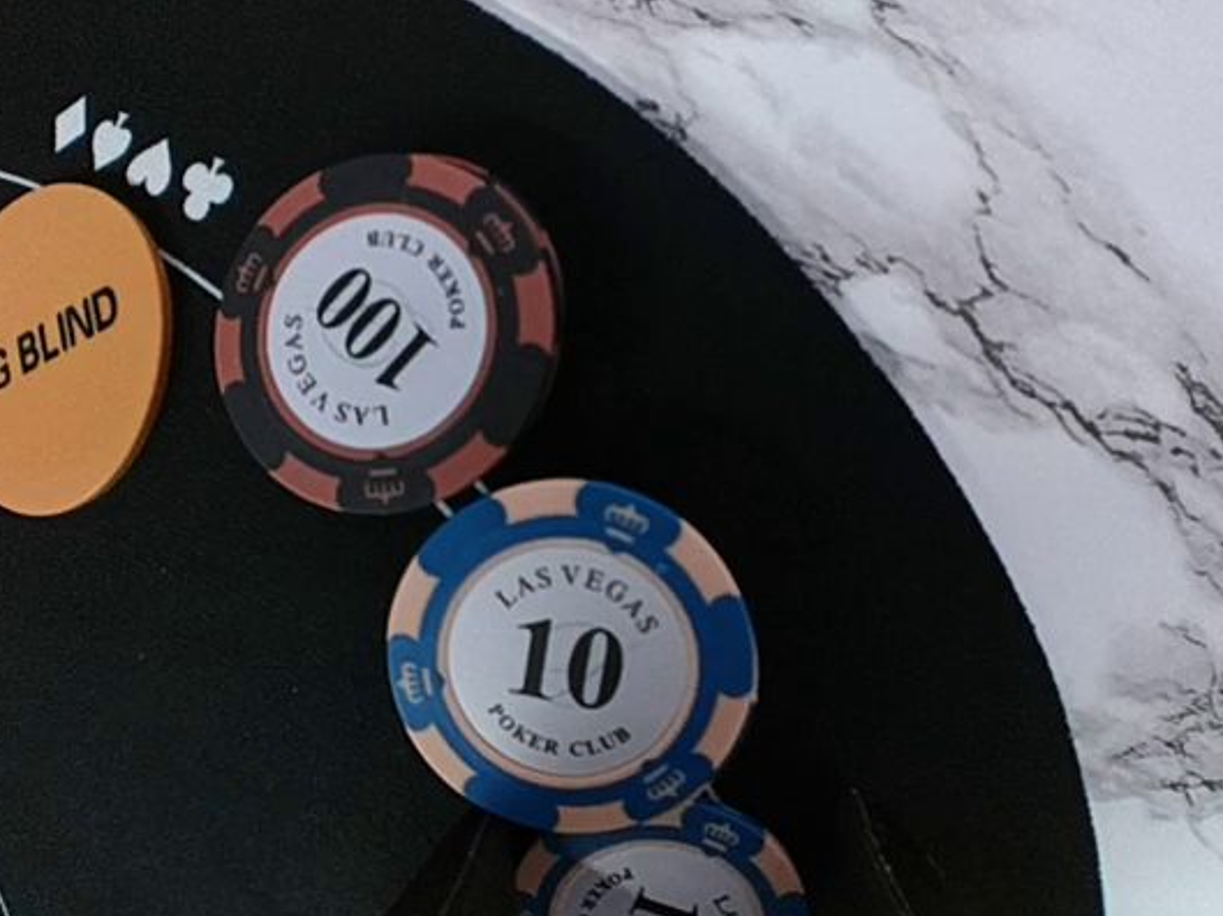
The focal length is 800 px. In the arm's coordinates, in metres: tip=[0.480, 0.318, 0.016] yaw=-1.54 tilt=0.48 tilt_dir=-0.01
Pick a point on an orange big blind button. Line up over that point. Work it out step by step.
Orange big blind button: at (63, 304)
Where the gripper would land: (676, 842)
Offset right in the picture ≈ -0.087 m
Offset up in the picture ≈ 0.072 m
Picture right, in the arm's axes = (cos(yaw), sin(yaw)) = (cos(-1.54), sin(-1.54)) = (0.031, -1.000)
Picture up, in the arm's axes = (-sin(yaw), cos(yaw)) = (1.000, 0.031)
Move = offset right * picture right + offset up * picture up = -0.087 * (0.031, -1.000) + 0.072 * (1.000, 0.031) = (0.069, 0.089) m
Goal = tip + move = (0.480, 0.318) + (0.069, 0.089) = (0.549, 0.407) m
Length of the move = sqrt(0.069^2 + 0.089^2) = 0.113 m
Lined up before the move (within 0.02 m)? 0.113 >= 0.02, so no
